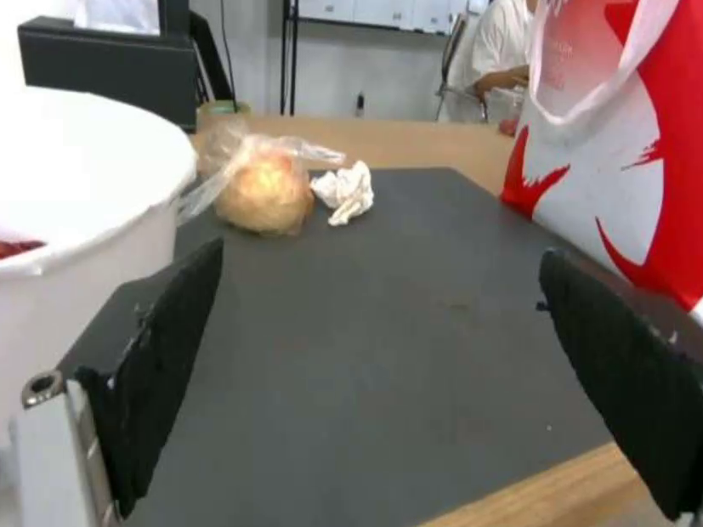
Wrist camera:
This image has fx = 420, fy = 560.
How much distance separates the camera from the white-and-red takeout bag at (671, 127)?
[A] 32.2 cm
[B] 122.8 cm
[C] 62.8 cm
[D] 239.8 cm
[A] 32.2 cm

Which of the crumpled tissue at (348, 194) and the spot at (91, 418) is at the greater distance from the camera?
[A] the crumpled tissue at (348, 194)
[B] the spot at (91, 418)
[A] the crumpled tissue at (348, 194)

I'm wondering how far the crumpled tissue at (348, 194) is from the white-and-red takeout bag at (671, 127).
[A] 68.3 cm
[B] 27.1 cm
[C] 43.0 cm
[B] 27.1 cm

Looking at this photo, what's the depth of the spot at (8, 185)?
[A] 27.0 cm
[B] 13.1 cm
[A] 27.0 cm

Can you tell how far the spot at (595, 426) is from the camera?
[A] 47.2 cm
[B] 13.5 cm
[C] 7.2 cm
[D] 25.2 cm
[D] 25.2 cm

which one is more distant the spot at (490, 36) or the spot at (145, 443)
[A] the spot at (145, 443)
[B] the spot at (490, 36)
[B] the spot at (490, 36)

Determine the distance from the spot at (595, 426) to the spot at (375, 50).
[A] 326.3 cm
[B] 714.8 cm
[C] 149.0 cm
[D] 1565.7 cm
[A] 326.3 cm

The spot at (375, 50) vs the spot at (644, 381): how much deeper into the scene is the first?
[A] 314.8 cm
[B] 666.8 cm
[A] 314.8 cm

